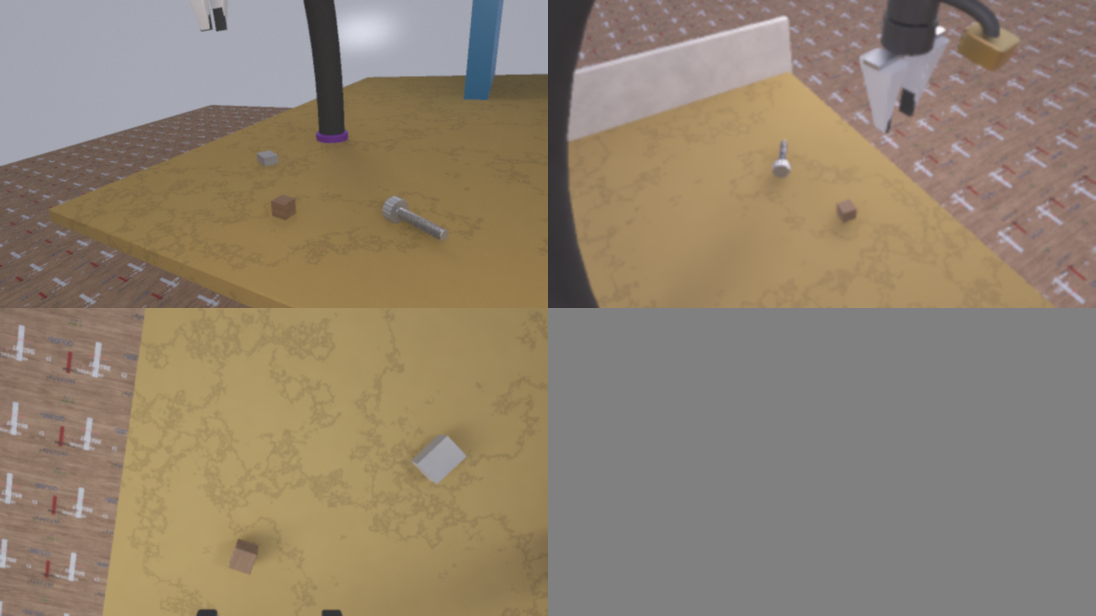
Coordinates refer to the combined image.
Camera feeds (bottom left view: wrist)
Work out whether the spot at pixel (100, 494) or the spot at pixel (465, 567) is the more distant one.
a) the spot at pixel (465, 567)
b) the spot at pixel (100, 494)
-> b
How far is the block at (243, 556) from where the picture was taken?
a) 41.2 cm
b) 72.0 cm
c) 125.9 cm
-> a
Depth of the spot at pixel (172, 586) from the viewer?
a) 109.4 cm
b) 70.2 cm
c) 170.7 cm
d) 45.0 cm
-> d
